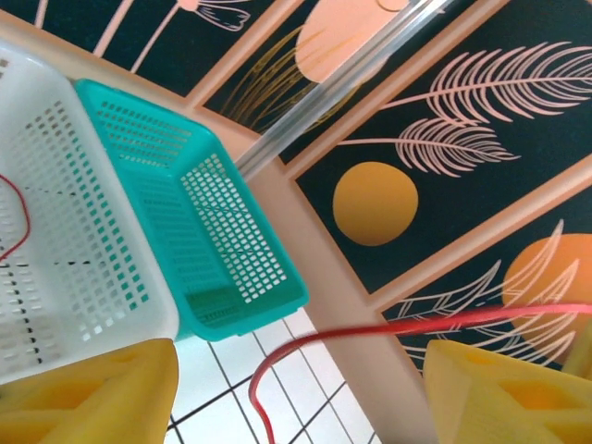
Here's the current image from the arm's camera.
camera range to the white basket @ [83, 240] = 356mm
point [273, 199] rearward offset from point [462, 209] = 179mm
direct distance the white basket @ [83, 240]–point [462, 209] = 626mm
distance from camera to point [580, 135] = 613mm
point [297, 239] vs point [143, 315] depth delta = 522mm
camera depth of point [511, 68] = 660mm
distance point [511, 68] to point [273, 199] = 543mm
